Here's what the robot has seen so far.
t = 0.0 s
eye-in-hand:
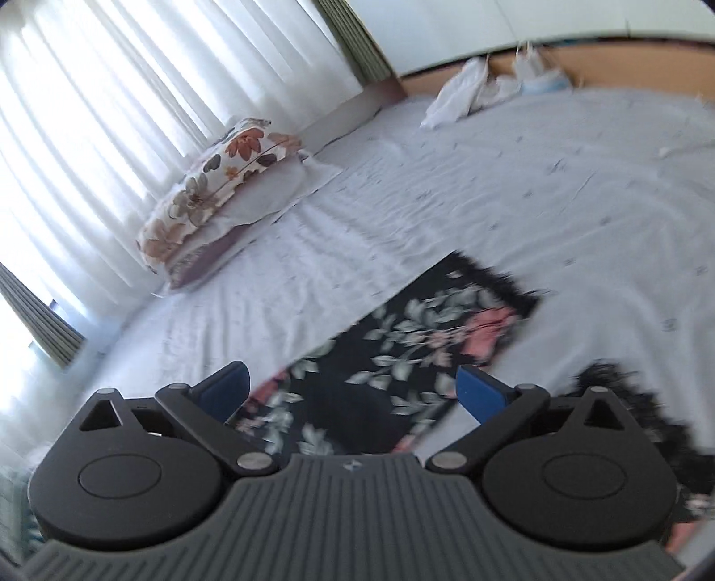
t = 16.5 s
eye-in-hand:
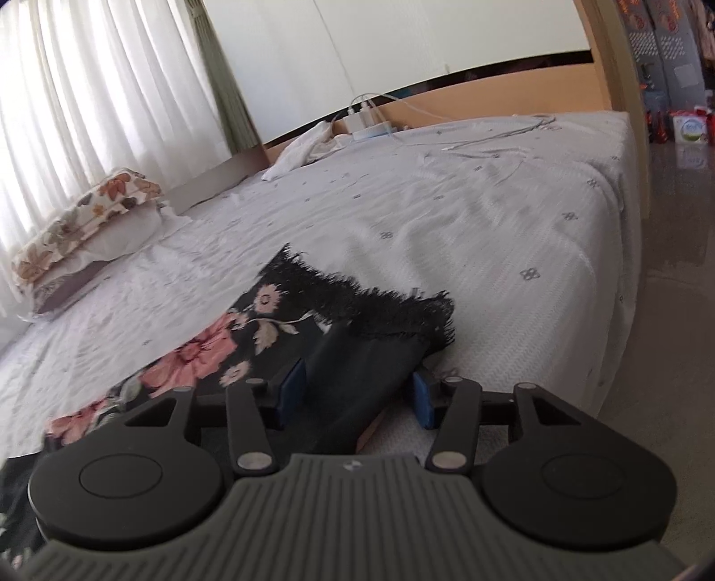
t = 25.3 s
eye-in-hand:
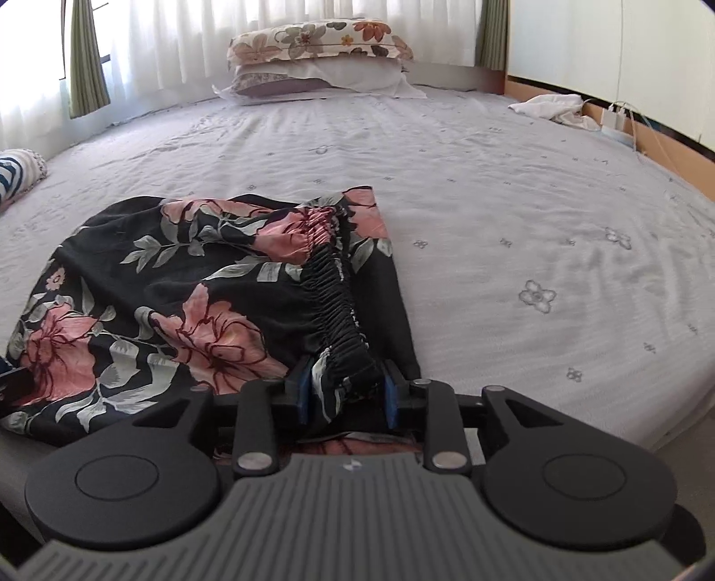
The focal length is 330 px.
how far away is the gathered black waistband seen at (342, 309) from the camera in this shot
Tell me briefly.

16.9 centimeters from the camera.

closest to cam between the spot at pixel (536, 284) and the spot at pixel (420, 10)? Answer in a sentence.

The spot at pixel (536, 284) is nearer.

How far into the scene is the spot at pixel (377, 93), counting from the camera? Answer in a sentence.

That's 111.4 centimeters.

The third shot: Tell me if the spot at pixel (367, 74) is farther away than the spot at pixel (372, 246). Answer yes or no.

yes

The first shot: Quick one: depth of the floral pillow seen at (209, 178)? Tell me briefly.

Approximately 102.1 centimeters.

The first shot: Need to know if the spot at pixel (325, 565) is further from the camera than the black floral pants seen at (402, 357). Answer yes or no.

no

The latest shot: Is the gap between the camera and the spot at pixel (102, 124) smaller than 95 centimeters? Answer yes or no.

no

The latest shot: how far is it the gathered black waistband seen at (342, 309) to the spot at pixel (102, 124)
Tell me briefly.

Roughly 205.2 centimeters in a straight line.

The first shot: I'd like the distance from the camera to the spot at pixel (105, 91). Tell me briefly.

Around 104.0 centimeters.

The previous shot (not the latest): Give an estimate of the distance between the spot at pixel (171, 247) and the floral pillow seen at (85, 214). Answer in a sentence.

I'd say 51.1 centimeters.

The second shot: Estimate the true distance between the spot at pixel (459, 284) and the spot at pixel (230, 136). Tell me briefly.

Approximately 177.8 centimeters.

